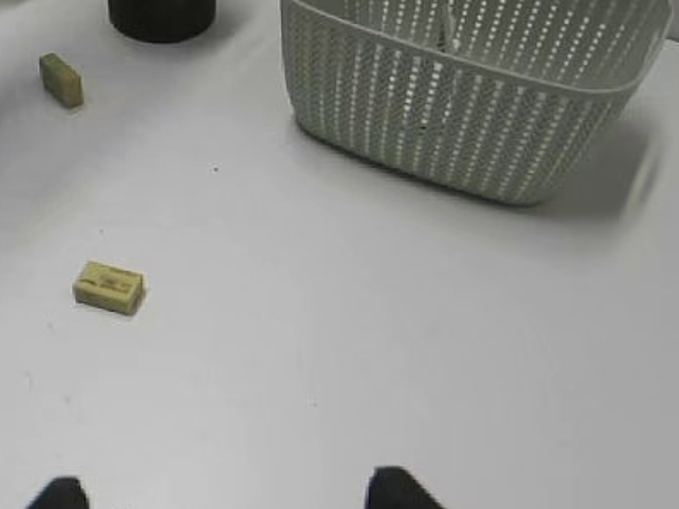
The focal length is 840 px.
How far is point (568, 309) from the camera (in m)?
0.45
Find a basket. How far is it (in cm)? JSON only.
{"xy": [472, 86], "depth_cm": 44.0}
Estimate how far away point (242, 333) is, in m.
0.43
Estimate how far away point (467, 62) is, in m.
0.43
